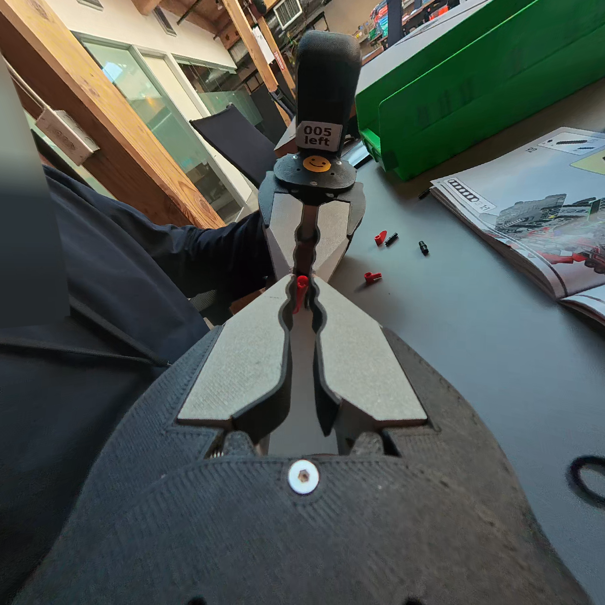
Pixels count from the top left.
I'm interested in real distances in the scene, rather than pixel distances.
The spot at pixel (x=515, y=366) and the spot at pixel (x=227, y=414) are 153 millimeters apart.
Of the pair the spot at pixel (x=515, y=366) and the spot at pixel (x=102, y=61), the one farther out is the spot at pixel (x=102, y=61).
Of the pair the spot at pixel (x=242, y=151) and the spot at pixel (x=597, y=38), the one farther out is the spot at pixel (x=242, y=151).
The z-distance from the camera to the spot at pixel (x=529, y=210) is 196 millimeters.
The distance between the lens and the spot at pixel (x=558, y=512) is 98 millimeters.
